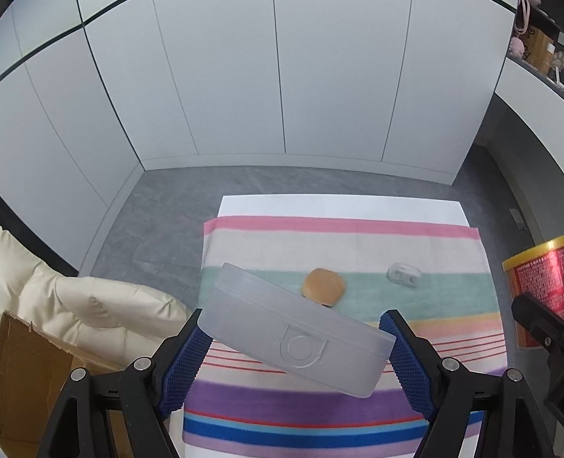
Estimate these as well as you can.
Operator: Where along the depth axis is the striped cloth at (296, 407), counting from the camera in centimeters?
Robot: 28 cm.
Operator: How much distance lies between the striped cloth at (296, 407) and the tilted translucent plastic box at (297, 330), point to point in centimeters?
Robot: 29 cm.
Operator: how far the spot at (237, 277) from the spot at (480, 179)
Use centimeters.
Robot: 161 cm.
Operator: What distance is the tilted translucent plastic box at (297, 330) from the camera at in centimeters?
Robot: 8 cm.
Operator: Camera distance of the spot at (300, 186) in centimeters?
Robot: 114 cm.
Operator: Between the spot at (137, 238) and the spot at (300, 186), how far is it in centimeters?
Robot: 81 cm.
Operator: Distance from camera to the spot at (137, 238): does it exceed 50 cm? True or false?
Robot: True.
